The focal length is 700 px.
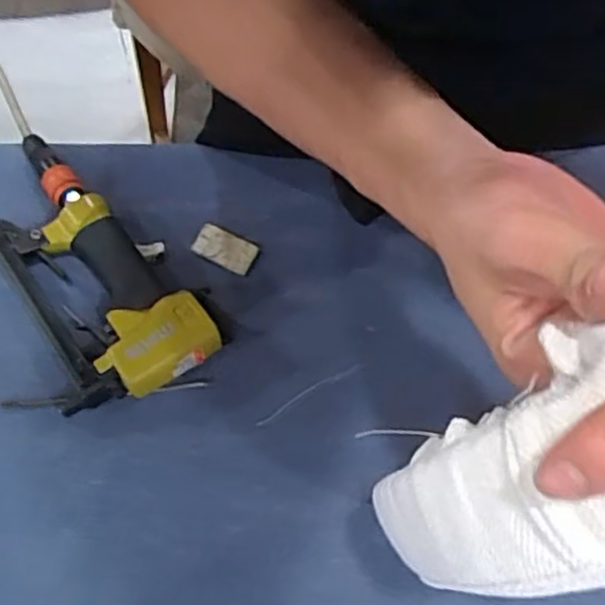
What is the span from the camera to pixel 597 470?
180 millimetres

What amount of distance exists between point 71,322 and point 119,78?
131.7 cm

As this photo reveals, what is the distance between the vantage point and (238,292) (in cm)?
59.2

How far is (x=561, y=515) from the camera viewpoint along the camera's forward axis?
0.20 m

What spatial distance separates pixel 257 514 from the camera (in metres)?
0.51

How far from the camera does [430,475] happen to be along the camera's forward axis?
26.3 cm

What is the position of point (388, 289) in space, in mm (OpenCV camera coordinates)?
(67, -8, 589)

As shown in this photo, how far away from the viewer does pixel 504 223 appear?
0.26m

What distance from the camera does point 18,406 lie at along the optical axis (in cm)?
51.8

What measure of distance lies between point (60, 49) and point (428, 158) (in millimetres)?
1535

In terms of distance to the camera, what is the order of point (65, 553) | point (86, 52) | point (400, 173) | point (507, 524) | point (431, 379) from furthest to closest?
point (86, 52), point (431, 379), point (65, 553), point (400, 173), point (507, 524)

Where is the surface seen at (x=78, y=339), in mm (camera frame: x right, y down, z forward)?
(-182, 29, 551)

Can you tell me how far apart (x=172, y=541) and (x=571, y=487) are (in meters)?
0.37

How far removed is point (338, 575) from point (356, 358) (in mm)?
169

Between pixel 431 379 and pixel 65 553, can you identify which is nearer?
pixel 65 553

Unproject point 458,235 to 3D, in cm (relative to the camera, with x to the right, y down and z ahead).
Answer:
(5.7, -2.4, 28.1)

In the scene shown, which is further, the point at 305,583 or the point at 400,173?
the point at 305,583

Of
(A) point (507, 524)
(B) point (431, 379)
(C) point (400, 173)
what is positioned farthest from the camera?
(B) point (431, 379)

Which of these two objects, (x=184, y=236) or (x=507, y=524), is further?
(x=184, y=236)

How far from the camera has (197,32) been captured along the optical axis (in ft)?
1.26

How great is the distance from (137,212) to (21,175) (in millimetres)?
115

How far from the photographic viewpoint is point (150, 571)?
479 mm

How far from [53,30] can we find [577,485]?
5.586 ft
